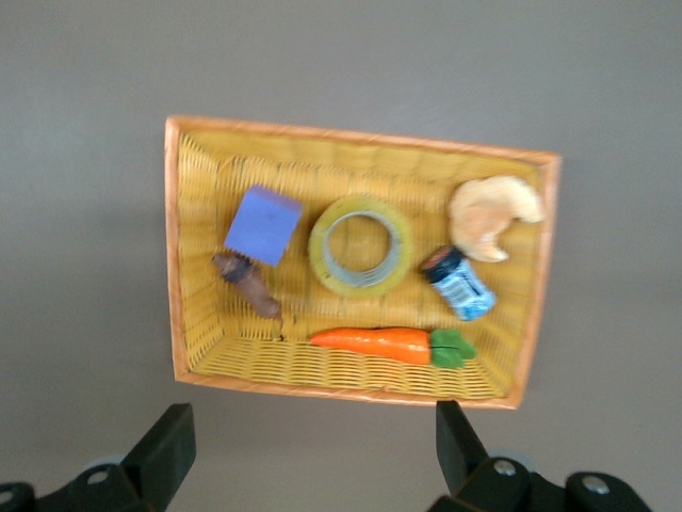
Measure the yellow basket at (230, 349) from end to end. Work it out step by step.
Physical size ~ 39.6 cm
Opposite edges: (167, 248), (544, 285)
Apparent size = sqrt((544 - 167)**2 + (285 - 248)**2) = 379 px
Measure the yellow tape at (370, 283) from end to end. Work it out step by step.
Physical size ~ 11.2 cm
Opposite edges: (313, 226), (407, 269)
Apparent size = sqrt((407 - 313)**2 + (269 - 226)**2) = 103 px
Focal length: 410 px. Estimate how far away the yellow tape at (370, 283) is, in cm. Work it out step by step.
Depth = focal length * physical size / apparent size = 410 * 11.2 / 103 = 44.6 cm
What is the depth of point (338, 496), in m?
0.554
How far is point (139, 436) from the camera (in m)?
0.531
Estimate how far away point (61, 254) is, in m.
0.487
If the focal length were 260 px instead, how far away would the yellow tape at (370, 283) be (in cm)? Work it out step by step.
Depth = focal length * physical size / apparent size = 260 * 11.2 / 103 = 28.3 cm
